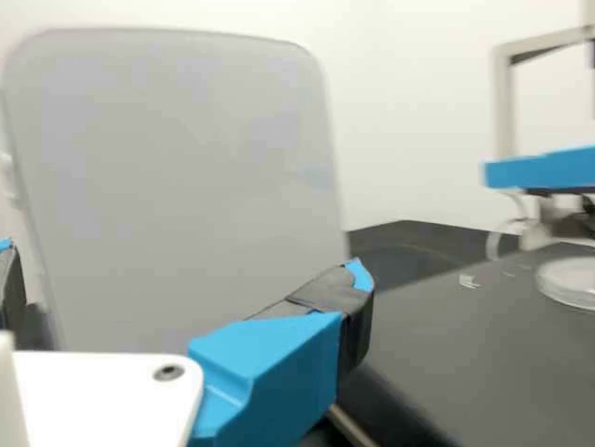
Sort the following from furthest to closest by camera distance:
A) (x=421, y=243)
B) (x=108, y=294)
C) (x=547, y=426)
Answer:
(x=421, y=243), (x=108, y=294), (x=547, y=426)

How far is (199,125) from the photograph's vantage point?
0.35 meters

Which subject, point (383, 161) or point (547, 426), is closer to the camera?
point (547, 426)

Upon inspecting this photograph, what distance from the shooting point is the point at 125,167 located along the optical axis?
0.32 metres

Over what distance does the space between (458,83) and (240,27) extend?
62.8 centimetres

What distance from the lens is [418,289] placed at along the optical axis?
1.367 feet

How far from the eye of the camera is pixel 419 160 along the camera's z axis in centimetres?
134.8

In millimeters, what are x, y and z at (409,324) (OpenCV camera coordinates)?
(91, 82, 343)

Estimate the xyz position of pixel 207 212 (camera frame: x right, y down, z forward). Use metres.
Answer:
(-0.077, -0.010, 0.360)

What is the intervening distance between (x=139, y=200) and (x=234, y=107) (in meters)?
0.12

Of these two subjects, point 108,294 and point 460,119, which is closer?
point 108,294

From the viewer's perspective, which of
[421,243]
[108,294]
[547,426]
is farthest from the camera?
[421,243]

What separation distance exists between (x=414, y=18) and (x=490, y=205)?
598 millimetres

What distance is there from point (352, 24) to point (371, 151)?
391 mm

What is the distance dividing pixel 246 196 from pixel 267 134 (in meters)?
0.06

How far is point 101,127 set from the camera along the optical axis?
0.998ft

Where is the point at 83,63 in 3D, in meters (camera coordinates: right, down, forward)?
(-0.149, -0.111, 0.296)

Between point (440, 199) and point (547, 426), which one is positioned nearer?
point (547, 426)

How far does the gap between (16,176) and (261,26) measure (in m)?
1.06

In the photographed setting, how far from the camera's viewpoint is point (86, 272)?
0.997 ft

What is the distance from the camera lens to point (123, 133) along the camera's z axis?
314mm

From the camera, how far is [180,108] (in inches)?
13.35

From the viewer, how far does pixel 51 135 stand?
28.6 centimetres
